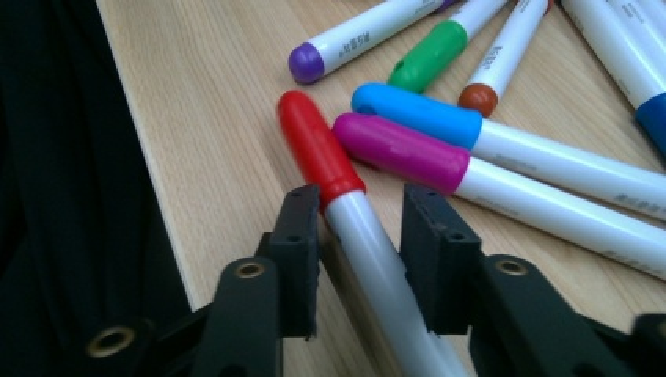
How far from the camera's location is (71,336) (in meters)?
0.153

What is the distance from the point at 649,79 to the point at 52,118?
0.294 m

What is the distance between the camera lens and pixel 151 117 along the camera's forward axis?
13.0 cm

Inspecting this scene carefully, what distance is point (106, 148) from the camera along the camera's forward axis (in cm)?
19.6

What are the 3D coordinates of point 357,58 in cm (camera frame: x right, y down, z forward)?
(1.1, -5.9, 15.6)

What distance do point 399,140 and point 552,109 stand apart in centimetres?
8.6

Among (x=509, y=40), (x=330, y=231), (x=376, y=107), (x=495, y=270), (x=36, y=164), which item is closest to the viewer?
(x=495, y=270)

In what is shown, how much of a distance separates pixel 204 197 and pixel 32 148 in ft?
0.416

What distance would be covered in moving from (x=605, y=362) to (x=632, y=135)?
0.152 metres

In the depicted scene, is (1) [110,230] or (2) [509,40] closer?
(2) [509,40]

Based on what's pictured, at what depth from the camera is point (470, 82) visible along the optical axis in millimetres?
142

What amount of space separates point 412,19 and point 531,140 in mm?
79

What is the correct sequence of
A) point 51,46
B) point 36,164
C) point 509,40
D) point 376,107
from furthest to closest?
point 51,46 → point 36,164 → point 509,40 → point 376,107

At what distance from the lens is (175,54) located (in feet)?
0.479

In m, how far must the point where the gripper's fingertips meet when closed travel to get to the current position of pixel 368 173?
0.021

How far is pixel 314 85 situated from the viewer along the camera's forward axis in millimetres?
146

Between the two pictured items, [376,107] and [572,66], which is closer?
[376,107]

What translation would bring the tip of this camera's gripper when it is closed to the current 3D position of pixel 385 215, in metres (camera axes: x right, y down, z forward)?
(0.010, 0.003, 0.009)

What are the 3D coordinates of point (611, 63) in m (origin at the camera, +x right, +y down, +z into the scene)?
(0.138, -0.062, 0.167)

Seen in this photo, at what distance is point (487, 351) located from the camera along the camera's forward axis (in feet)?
0.211

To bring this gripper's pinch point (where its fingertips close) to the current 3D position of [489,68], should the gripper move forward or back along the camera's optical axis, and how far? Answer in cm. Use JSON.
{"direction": "forward", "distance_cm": 2.9}

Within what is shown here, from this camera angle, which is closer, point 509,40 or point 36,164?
point 509,40

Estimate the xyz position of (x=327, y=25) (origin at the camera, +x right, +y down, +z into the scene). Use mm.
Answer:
(-2, -79, 165)

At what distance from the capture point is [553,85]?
0.531ft

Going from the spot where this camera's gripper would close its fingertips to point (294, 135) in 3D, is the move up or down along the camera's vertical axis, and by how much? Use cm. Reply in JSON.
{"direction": "up", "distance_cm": 2.2}

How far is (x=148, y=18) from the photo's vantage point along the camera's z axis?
0.506 ft
